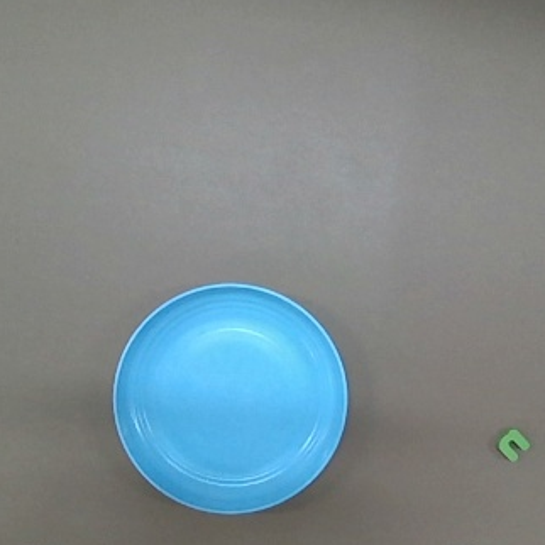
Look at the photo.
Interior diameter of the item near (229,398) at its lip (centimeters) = 19
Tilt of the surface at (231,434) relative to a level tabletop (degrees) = 2
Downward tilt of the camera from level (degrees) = 89
